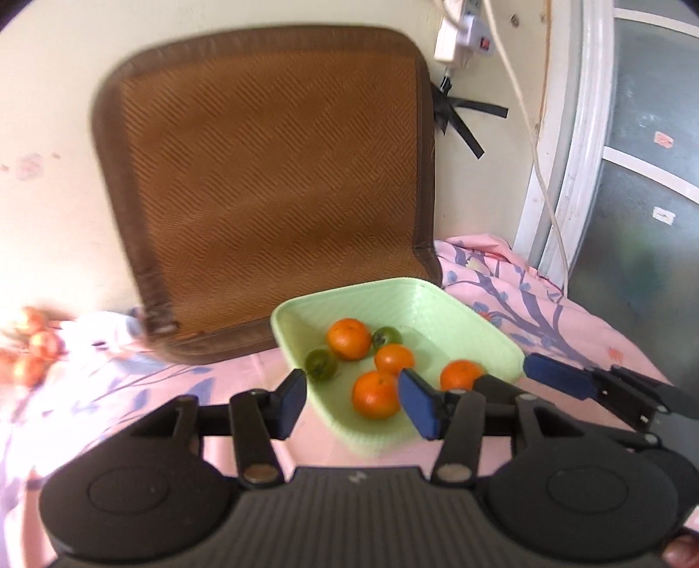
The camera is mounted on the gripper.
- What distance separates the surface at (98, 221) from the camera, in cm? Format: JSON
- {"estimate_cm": 25.3}
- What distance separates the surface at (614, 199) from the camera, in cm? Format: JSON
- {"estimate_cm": 38.3}
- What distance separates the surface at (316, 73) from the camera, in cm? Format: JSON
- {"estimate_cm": 26.6}
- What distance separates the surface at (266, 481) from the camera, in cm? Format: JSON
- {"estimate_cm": 5.4}
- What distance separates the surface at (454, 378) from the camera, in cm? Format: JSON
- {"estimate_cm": 24.3}
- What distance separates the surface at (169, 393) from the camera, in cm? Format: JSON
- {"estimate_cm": 24.2}
